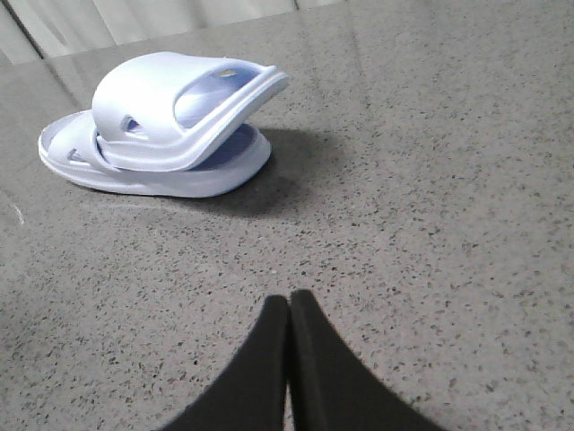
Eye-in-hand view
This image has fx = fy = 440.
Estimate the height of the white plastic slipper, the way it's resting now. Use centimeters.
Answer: 9.9
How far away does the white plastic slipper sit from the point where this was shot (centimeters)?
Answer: 26.5
